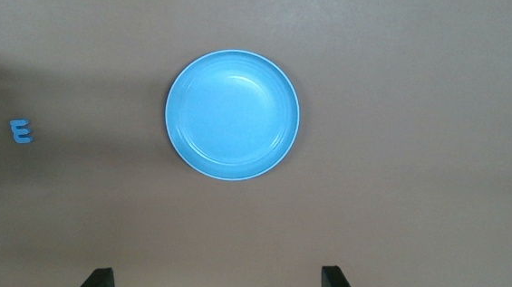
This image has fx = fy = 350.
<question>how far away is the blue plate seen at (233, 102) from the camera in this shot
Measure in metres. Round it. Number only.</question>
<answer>0.53</answer>
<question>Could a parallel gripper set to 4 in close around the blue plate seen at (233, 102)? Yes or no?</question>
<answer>no</answer>
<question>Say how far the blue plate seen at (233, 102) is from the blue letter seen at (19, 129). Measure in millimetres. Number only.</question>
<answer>330</answer>
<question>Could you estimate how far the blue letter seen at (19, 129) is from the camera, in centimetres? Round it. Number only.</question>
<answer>53</answer>
